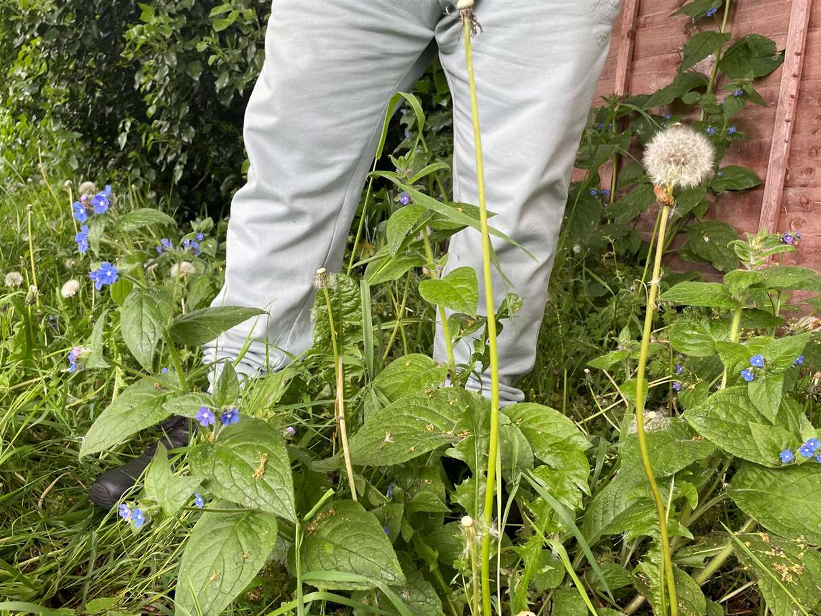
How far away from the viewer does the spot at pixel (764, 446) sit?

around 84.0cm

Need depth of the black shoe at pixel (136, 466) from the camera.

around 119.1cm

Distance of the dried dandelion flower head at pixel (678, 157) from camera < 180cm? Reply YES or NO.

YES

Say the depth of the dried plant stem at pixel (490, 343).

around 72.2cm

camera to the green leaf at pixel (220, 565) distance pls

around 78.5cm

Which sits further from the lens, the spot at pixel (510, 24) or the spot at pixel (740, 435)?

the spot at pixel (510, 24)

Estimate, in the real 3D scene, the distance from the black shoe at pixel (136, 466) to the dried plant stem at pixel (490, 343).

around 62.2cm

